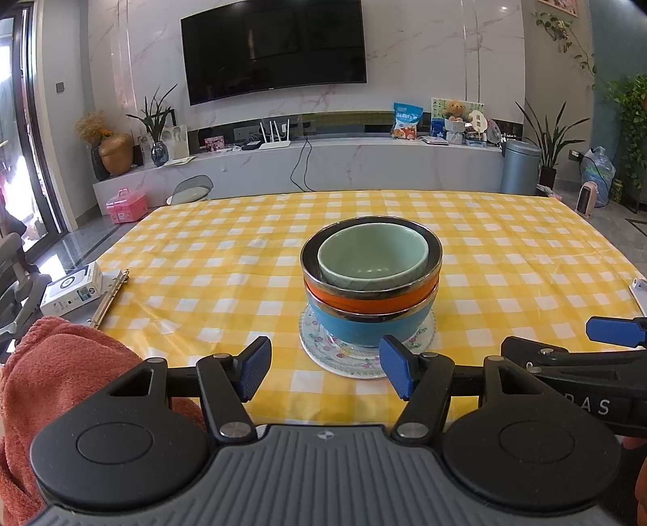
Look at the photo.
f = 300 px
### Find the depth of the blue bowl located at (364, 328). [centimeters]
24.4 centimeters

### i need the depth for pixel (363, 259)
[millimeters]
289 millimeters

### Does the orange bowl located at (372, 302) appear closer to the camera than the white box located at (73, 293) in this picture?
yes

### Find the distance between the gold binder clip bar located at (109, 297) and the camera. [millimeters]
392 millimeters

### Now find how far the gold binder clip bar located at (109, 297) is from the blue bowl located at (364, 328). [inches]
15.8 inches

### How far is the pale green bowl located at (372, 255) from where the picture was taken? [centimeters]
29.0 centimeters

